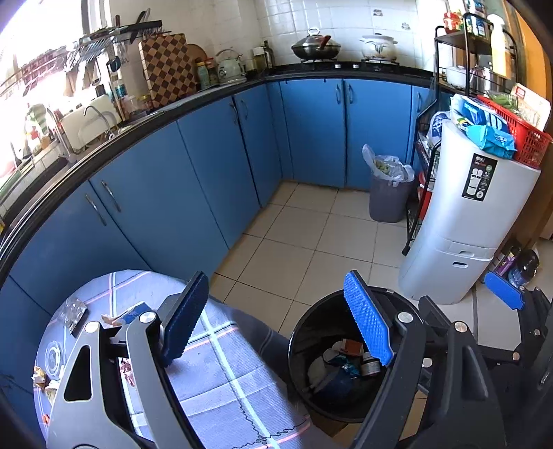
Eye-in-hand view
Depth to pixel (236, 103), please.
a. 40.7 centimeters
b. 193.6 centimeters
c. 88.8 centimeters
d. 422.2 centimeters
c. 88.8 centimeters
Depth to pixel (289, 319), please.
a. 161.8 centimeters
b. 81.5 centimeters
b. 81.5 centimeters
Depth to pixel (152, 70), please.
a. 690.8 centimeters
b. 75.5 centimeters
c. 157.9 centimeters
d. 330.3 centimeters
b. 75.5 centimeters
